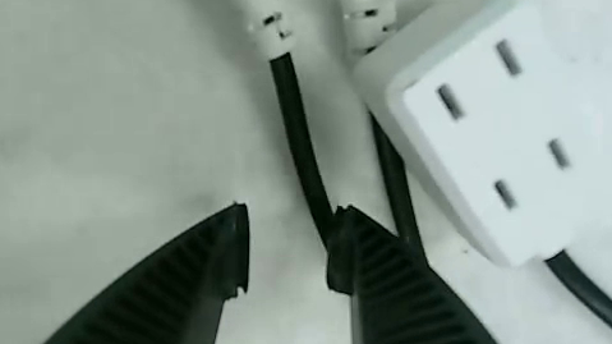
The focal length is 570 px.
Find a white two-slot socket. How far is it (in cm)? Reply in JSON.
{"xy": [464, 90], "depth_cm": 9.7}
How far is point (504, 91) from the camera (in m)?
0.10
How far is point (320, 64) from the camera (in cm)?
12.1
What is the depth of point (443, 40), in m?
0.10
